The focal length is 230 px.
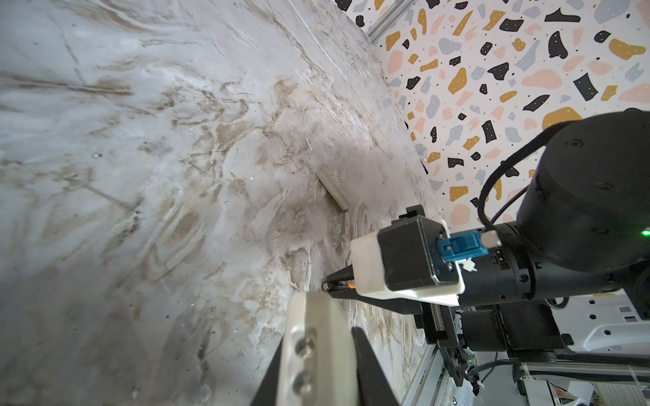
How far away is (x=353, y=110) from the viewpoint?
0.438m

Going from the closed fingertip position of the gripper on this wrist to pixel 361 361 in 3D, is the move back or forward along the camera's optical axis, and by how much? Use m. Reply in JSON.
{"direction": "back", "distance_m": 0.021}

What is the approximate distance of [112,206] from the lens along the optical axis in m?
0.135

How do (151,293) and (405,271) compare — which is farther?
(151,293)

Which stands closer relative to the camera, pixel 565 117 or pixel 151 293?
pixel 151 293

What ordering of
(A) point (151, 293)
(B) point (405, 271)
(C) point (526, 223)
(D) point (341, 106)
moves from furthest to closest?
(D) point (341, 106) > (C) point (526, 223) > (A) point (151, 293) > (B) point (405, 271)

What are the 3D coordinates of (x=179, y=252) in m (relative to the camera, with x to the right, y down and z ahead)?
(-0.094, 0.024, 0.152)

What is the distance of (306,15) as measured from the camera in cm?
42.8

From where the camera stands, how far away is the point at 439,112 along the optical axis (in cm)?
68.5

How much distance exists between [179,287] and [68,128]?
0.107m

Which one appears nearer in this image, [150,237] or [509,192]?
[150,237]

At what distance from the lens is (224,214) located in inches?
7.20

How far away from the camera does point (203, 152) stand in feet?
0.614

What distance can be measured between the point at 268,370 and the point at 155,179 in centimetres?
14.5

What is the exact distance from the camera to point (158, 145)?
0.164m

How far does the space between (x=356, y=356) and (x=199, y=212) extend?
0.146 m

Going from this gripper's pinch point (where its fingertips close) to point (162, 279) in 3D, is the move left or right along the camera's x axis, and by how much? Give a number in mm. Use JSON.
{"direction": "left", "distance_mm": 97}

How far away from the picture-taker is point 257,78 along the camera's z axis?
0.267 meters

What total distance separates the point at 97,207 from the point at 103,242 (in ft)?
0.063

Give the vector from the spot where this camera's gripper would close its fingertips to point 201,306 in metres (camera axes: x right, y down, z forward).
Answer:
(-0.077, 0.007, 0.056)

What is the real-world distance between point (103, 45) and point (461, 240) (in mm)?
256

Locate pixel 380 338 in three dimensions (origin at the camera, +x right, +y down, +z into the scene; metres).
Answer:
(0.071, 0.138, 0.270)

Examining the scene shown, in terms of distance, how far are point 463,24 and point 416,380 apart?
2.630 feet

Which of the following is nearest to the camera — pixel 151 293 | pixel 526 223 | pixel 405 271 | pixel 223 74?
pixel 405 271

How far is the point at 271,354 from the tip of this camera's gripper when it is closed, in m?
0.100

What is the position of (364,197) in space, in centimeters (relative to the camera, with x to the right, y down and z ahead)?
(6.7, -2.2, 35.3)

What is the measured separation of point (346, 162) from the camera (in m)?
0.350
